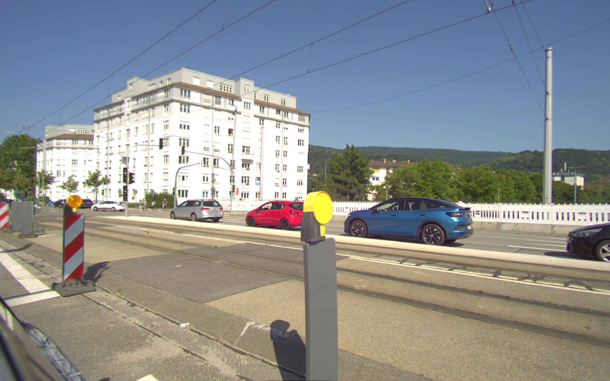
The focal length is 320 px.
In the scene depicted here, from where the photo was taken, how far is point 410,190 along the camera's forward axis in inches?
2219

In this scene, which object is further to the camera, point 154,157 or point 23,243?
point 154,157

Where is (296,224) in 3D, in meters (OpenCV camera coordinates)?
(-0.17, 1.62, 14.98)

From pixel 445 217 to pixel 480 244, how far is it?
7.40 feet

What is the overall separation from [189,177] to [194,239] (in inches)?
1811

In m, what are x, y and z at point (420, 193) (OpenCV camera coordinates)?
(21.35, 0.68, 56.19)

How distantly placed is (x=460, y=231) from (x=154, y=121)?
5588cm

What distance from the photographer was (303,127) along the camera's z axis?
2713 inches

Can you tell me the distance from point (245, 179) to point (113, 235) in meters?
48.7

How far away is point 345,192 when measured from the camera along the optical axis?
49637 millimetres

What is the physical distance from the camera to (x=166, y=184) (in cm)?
5291

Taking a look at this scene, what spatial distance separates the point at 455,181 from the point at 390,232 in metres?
65.5

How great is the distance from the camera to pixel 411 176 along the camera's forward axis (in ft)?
185

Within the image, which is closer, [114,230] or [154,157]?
[114,230]

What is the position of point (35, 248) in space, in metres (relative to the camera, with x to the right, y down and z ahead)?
(-7.08, 1.53, 8.47)

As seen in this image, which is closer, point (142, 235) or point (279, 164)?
point (142, 235)

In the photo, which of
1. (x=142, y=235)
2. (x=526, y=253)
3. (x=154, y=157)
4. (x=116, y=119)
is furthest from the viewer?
(x=116, y=119)

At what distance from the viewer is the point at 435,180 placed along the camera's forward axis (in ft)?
197

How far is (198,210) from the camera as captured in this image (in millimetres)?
19779

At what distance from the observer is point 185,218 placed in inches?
814

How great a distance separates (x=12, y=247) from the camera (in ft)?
31.0

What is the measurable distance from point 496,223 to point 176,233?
15.6 m

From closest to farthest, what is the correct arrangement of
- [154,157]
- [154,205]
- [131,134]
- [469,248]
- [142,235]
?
[469,248]
[142,235]
[154,205]
[154,157]
[131,134]
